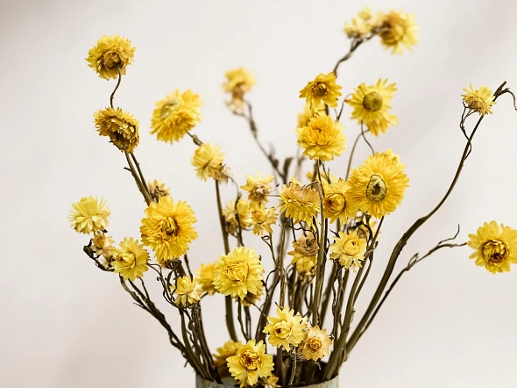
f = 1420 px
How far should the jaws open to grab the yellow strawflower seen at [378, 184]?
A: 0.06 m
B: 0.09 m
A: 0.06 m

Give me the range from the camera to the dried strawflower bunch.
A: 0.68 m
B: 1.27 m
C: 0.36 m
B: 1.27 m

